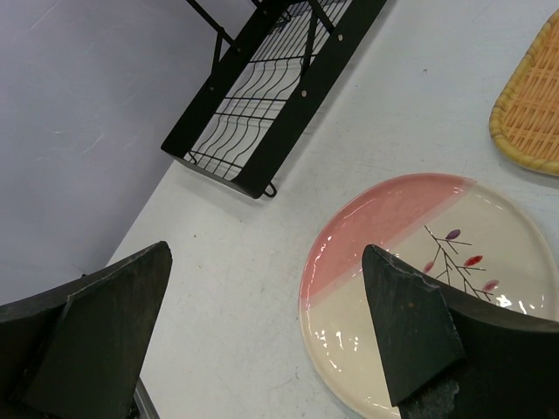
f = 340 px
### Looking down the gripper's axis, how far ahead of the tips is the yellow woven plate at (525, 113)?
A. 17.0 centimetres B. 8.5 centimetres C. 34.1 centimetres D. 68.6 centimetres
A. 17.0 centimetres

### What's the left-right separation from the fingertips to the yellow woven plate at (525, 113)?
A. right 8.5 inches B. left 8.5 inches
A. right 8.5 inches

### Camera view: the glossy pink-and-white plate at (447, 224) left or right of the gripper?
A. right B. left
A. right

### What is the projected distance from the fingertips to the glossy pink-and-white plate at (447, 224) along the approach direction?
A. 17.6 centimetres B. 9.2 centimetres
B. 9.2 centimetres

